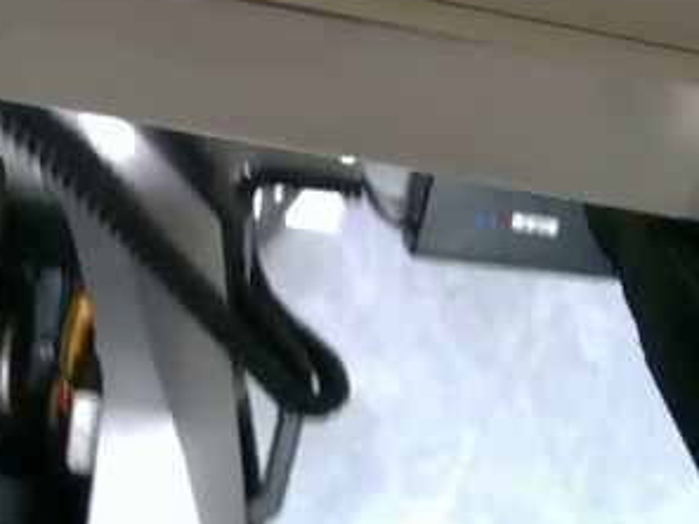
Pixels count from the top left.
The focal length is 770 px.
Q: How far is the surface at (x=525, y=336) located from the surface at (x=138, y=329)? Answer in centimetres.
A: approximately 49.7 cm
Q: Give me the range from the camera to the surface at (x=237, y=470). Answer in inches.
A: approximately 22.7 in
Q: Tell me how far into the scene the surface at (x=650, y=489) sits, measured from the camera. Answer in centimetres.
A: approximately 102.3 cm
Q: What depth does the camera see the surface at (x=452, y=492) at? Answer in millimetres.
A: approximately 1006 mm
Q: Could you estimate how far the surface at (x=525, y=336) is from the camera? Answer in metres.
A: approximately 0.871 m
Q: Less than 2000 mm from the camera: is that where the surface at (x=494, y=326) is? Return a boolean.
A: true
